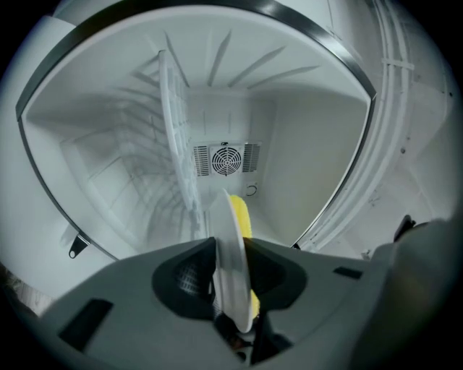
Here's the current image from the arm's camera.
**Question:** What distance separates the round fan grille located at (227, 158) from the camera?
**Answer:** It's 28.1cm away.

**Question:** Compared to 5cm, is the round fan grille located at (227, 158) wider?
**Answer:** yes

